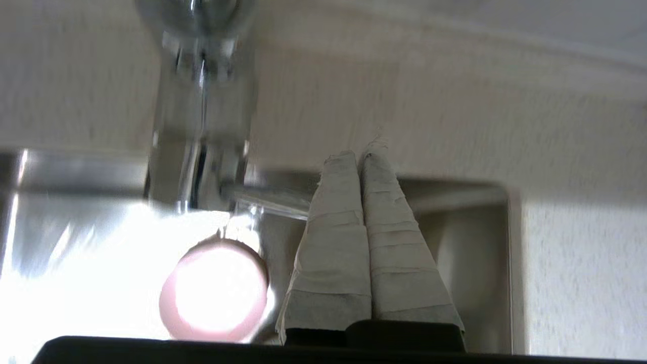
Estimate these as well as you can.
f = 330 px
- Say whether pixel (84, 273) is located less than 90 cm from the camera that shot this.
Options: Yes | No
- Yes
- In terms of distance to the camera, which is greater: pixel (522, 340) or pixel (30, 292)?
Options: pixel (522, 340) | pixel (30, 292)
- pixel (30, 292)
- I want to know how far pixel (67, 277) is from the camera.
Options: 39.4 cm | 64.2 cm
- 39.4 cm
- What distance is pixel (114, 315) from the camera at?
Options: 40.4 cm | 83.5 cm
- 40.4 cm
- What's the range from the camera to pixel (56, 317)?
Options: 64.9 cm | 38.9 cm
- 38.9 cm
